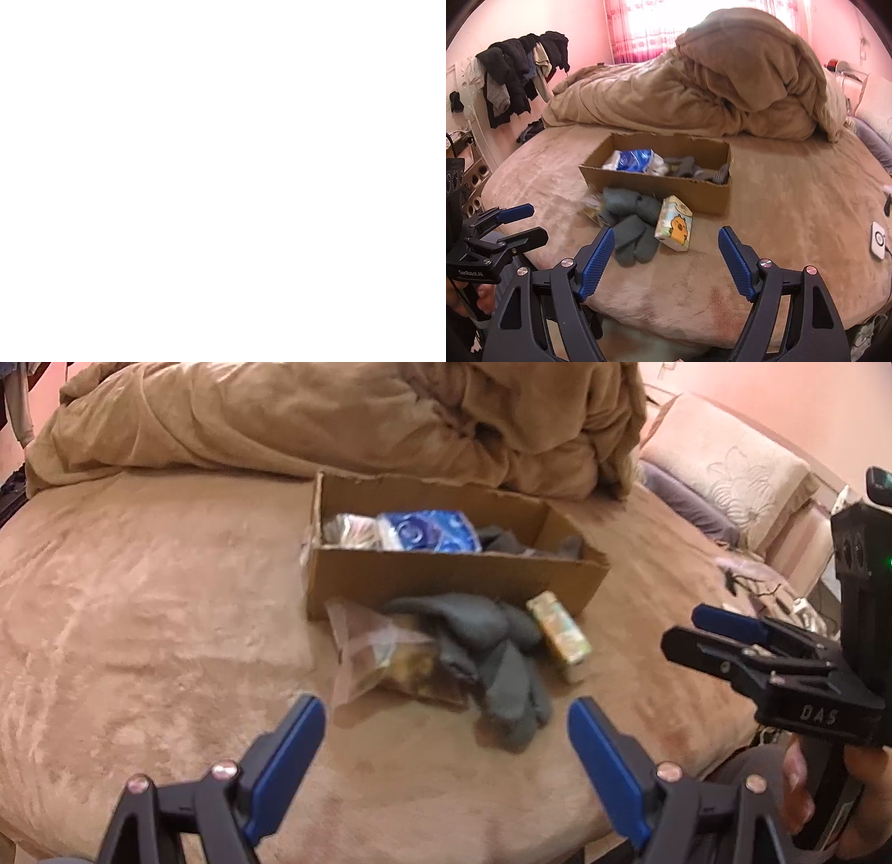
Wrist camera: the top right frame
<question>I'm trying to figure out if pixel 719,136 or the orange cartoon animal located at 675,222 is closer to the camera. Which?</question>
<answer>the orange cartoon animal located at 675,222</answer>
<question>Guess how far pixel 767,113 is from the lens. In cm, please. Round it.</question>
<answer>about 40cm</answer>
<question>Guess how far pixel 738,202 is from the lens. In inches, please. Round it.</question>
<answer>about 11in</answer>
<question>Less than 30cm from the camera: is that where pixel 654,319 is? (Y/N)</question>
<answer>Y</answer>
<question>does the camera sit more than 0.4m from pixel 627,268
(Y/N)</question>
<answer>N</answer>
